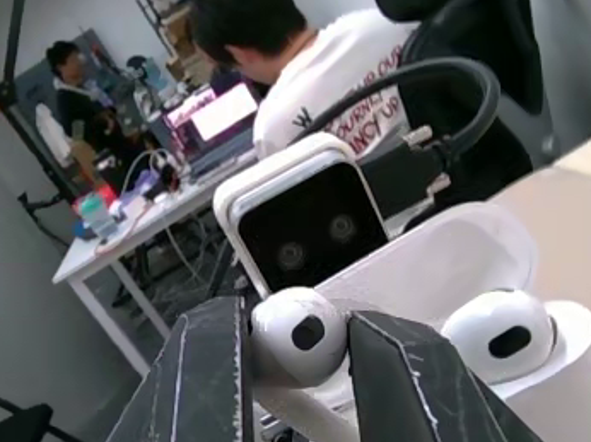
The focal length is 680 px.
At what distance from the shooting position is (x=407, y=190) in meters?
0.216

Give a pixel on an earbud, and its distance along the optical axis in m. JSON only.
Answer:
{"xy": [298, 338], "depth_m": 0.097}

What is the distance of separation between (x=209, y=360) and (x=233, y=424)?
0.011 metres

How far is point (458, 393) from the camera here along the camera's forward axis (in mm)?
71

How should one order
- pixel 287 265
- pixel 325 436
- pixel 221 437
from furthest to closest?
1. pixel 287 265
2. pixel 325 436
3. pixel 221 437

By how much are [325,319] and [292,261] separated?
0.109 metres

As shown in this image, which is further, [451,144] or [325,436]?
[451,144]

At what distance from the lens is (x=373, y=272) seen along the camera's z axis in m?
0.151

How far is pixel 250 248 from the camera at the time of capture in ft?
0.673

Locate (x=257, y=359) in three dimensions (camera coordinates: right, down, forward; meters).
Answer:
(-0.006, 0.020, 0.098)

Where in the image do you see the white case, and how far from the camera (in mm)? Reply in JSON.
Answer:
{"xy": [573, 407], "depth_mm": 128}

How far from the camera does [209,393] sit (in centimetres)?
6.9

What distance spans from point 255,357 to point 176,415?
3.3cm

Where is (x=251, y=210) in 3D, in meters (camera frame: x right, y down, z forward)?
(-0.013, -0.003, 0.202)

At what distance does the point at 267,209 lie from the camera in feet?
0.666

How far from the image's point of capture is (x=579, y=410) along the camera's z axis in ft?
0.422

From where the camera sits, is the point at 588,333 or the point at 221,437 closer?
the point at 221,437

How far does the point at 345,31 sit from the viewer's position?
116.3cm
